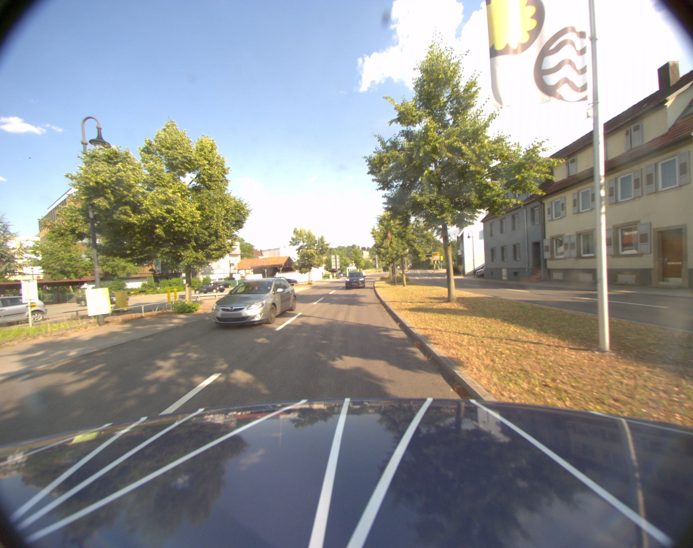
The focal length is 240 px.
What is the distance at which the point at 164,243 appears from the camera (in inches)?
399

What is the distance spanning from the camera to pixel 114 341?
21.7 ft

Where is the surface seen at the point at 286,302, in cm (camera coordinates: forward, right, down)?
(922, -234, 98)

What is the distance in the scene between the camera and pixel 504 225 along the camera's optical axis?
26.3 metres

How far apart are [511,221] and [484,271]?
7621 millimetres

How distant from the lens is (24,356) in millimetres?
5594

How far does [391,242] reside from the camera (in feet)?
65.0

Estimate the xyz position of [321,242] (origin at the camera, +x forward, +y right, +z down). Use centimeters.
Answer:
(3228, -351, -448)

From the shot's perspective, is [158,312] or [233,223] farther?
[158,312]

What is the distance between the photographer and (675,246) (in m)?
11.9

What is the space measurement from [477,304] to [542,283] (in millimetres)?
14942

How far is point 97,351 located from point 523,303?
14.2m

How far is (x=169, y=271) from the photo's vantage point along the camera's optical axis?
61788 millimetres

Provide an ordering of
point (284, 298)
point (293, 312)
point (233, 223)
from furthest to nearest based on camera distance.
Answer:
point (233, 223)
point (293, 312)
point (284, 298)

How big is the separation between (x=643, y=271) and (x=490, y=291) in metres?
7.29

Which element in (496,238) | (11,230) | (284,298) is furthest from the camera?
(11,230)

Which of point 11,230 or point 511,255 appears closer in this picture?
point 511,255

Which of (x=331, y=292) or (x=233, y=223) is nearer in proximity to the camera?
(x=233, y=223)

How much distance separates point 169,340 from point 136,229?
4848mm

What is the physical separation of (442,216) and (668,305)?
8.77 metres

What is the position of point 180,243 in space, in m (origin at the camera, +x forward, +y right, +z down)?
(10.42, -7.15, -1.41)

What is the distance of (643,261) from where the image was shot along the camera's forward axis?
13.1m

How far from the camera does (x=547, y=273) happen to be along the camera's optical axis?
2002 centimetres
